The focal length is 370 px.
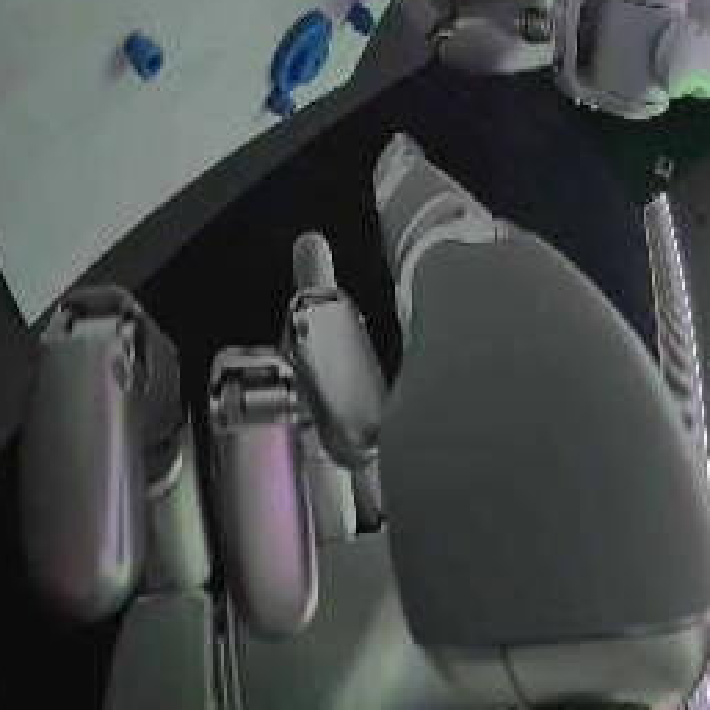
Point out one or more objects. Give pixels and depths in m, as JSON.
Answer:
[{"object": "gear", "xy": [302, 62], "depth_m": 0.260}]

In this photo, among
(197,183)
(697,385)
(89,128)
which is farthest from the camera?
(697,385)

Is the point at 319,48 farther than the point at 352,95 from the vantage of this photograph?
No

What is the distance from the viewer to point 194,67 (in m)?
0.18

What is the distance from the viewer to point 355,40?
1.149ft

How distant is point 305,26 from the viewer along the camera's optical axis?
0.24 m

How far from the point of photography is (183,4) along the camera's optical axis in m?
0.13

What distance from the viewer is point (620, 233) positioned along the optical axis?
1.77 metres

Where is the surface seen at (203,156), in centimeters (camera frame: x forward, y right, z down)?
(26.8, -12.3, -12.1)

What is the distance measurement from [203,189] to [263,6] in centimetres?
16.4

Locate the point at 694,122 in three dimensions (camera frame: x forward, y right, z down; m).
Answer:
(1.627, 2.265, -1.235)

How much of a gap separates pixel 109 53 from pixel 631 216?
271.3cm

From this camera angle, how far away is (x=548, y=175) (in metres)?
1.52

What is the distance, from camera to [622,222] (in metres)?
1.83

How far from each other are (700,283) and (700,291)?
0.05m

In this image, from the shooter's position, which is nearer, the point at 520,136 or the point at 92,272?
the point at 92,272

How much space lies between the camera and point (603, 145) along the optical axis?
80.05 inches

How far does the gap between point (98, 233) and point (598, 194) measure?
228.4cm
